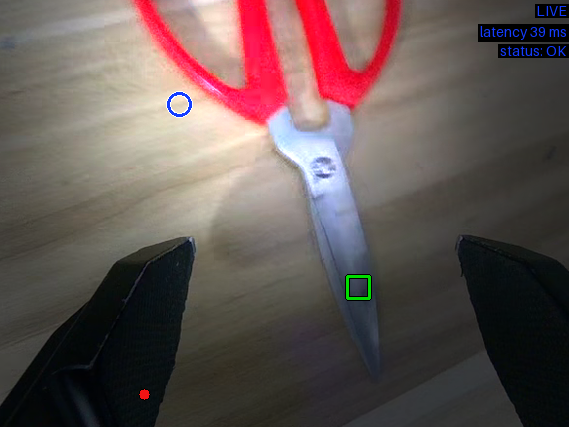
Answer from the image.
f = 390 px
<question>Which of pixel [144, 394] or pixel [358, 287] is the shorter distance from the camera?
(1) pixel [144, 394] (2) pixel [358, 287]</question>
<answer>(1) pixel [144, 394]</answer>
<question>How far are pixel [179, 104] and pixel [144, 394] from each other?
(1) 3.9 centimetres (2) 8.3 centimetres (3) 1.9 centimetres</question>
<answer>(2) 8.3 centimetres</answer>
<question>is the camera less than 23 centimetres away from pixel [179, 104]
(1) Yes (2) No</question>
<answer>(1) Yes</answer>
